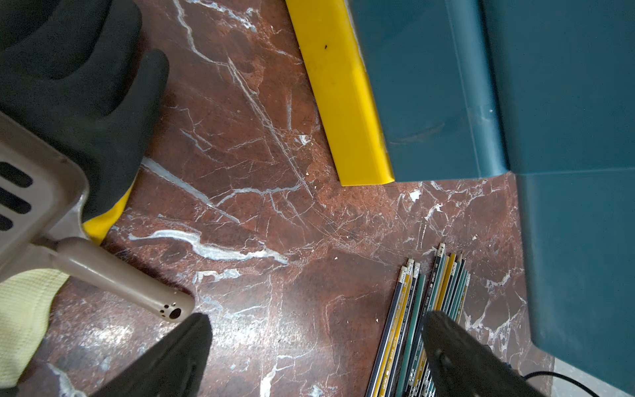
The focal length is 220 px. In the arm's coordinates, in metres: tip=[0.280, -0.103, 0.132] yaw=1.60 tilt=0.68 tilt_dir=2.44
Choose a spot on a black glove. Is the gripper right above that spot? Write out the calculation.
Black glove: at (64, 68)
Spot straight below the gripper: (251, 259)
Offset right in the picture ≈ -0.115 m
Offset up in the picture ≈ 0.123 m
Picture right, in the arm's axes = (cos(yaw), sin(yaw)) = (cos(1.60), sin(1.60)) = (-0.029, 1.000)
Picture up, in the arm's axes = (-sin(yaw), cos(yaw)) = (-1.000, -0.029)
Move = offset right × picture right + offset up × picture up = -0.115 × (-0.029, 1.000) + 0.123 × (-1.000, -0.029) = (-0.120, -0.119) m
New position = tip + move = (0.280, -0.103) + (-0.120, -0.119) = (0.160, -0.222) m
Distance to move = √((-0.120)² + (-0.119)²) = 0.169 m
Lined up (within 0.02 m)? 0.169 ≥ 0.02, so no
